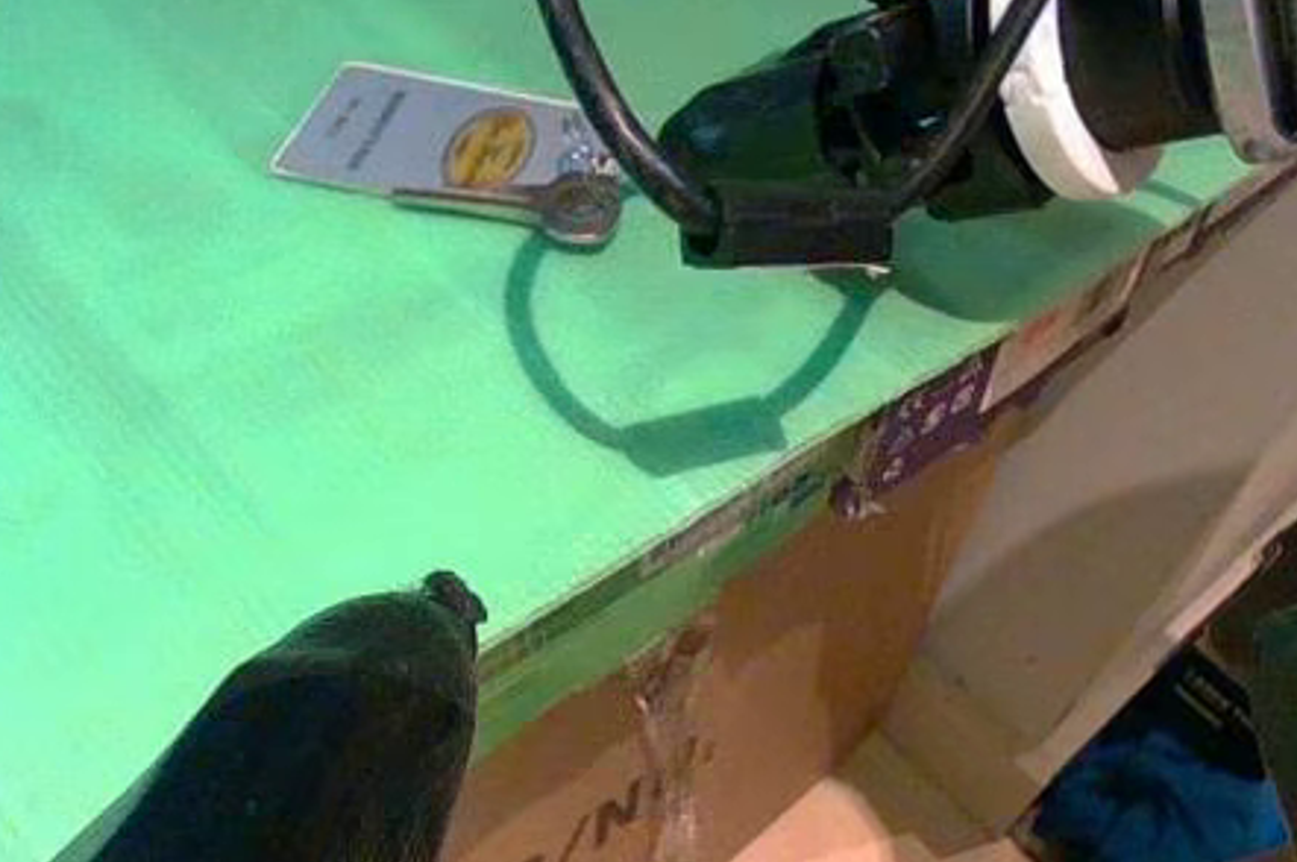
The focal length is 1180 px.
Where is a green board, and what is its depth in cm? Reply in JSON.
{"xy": [145, 329], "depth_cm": 26.1}
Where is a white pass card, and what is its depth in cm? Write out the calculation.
Location: (421, 127)
Edge pixels: (306, 116), (597, 171)
Span in pixels = sqrt((597 - 306)^2 + (171 - 116)^2) = 296 px
True span: about 7.9 cm
Depth = focal length * true span / span in pixels = 1180 * 7.9 / 296 = 31.5 cm
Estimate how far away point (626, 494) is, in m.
0.257
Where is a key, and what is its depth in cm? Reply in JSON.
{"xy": [538, 200], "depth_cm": 30.0}
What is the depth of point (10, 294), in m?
0.261
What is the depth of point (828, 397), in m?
0.283
